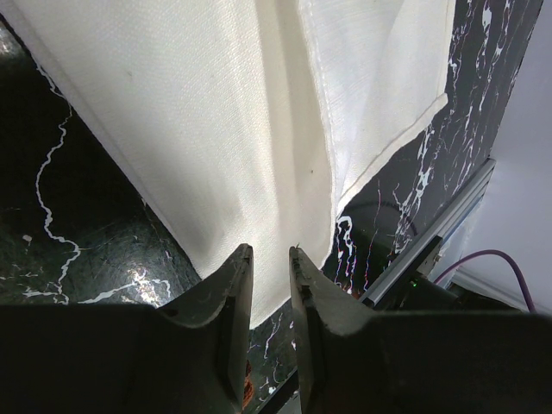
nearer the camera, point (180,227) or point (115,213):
point (115,213)
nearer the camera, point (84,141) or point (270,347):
point (84,141)
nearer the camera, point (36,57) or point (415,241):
point (36,57)
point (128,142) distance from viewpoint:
11.5 cm
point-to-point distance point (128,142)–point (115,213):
2.7 cm
